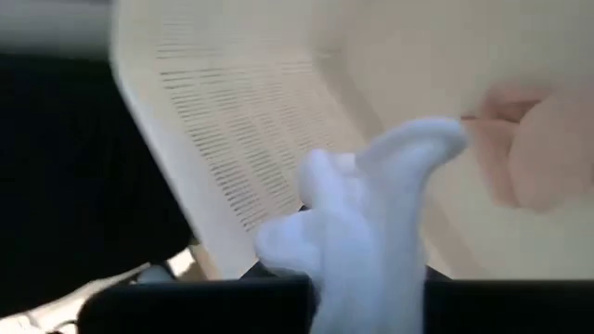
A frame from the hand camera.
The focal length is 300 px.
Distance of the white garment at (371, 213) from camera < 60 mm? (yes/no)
No.
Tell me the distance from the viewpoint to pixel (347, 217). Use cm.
It's roughly 8.5 cm from the lens.
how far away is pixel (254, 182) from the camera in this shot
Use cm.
Roughly 20.7 cm from the viewpoint.
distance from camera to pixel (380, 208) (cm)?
The depth is 8.2 cm.
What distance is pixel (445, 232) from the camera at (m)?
Close to 0.278 m.
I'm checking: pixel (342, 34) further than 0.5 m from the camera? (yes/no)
No.
